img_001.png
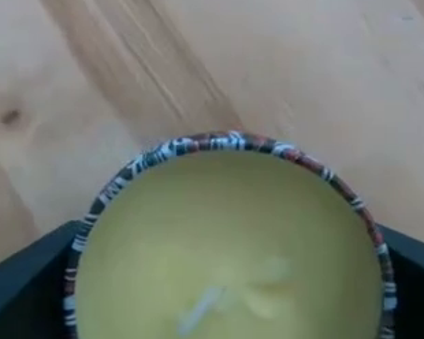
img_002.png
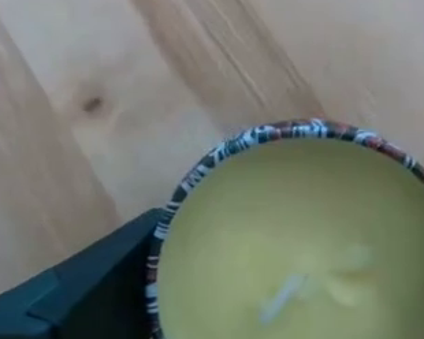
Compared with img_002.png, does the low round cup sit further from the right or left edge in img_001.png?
Right
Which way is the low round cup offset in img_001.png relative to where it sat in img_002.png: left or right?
Left
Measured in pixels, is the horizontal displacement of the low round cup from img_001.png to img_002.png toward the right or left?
Right
